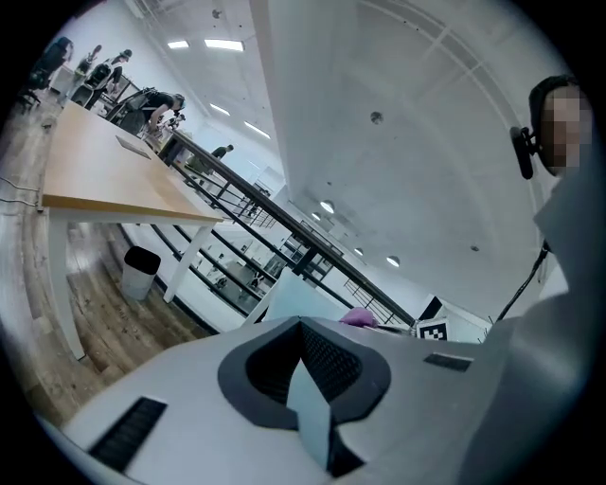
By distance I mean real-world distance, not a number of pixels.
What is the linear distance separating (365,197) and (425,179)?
187.3 cm

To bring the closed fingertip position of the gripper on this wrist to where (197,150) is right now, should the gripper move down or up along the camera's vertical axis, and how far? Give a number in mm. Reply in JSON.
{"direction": "up", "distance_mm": 761}

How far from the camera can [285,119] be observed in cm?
187.5

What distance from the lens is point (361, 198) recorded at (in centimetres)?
425.8

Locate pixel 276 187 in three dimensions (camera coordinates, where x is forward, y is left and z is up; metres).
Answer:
(5.246, 0.973, 2.112)

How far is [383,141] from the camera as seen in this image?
2.259 m

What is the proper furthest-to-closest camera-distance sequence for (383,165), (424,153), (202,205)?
1. (383,165)
2. (424,153)
3. (202,205)

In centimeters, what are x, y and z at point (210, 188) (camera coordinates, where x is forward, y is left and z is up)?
(198.2, 145.9, 84.8)

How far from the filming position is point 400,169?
2.545m

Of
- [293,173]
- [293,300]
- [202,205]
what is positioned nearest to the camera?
[293,300]

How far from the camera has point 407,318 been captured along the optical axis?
96.6cm

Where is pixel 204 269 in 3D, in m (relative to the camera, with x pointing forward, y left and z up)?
(3.554, 2.740, -0.772)

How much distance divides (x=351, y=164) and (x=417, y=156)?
1.588 meters

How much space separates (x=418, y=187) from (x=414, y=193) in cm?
25.1

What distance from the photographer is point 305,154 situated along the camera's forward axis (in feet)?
11.059

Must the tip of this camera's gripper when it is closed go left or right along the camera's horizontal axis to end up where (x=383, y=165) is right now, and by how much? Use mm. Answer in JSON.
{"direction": "right", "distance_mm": 1806}

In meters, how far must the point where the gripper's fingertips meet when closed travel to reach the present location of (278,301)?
0.355

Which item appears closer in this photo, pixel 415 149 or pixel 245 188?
pixel 245 188

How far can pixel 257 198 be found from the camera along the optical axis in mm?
887

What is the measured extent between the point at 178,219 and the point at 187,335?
79.9cm

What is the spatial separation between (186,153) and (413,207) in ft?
14.829

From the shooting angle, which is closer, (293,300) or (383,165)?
(293,300)

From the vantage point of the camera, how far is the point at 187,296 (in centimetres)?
86.6

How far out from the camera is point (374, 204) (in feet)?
13.318

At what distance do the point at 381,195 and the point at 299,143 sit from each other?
8.348 feet

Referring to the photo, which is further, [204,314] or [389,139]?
[389,139]

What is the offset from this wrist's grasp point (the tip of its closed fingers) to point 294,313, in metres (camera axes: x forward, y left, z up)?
(0.314, 0.034, -0.171)
